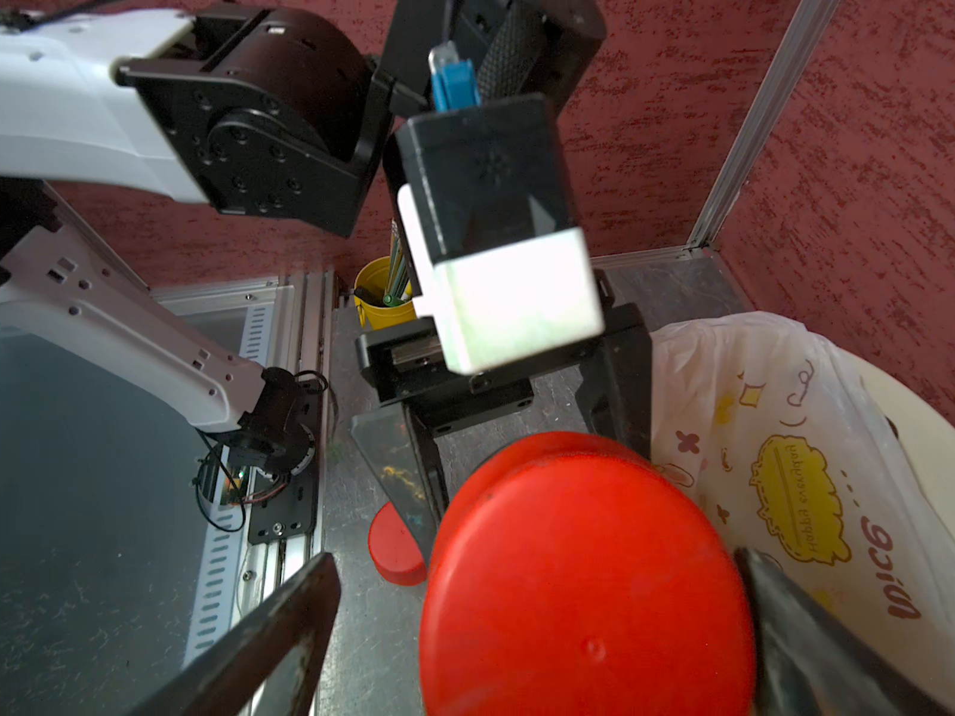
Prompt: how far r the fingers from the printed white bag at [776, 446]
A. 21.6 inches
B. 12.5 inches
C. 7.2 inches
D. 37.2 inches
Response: B

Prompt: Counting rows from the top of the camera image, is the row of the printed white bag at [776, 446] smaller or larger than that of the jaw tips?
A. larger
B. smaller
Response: B

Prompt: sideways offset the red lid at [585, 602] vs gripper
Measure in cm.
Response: 1.0 centimeters to the right

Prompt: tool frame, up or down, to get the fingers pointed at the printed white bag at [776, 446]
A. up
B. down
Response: B

